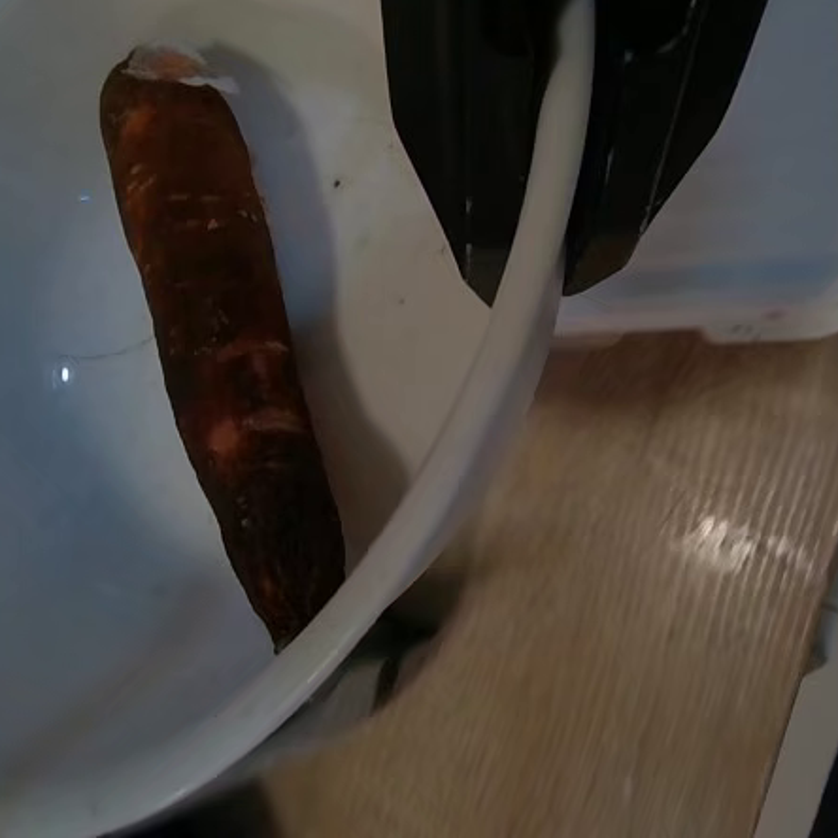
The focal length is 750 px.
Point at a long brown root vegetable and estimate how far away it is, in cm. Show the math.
Location: (234, 387)
Edge pixels: (160, 362), (288, 328)
Size in pixels = √((288 − 160)² + (362 − 328)²) = 132 px
Actual size ≈ 2.2 cm
Distance from the camera = focal length × actual size / size in pixels = 750 × 2.2 / 132 = 12.5 cm
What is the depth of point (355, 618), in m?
0.07
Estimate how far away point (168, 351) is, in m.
0.13
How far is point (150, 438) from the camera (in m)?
0.15
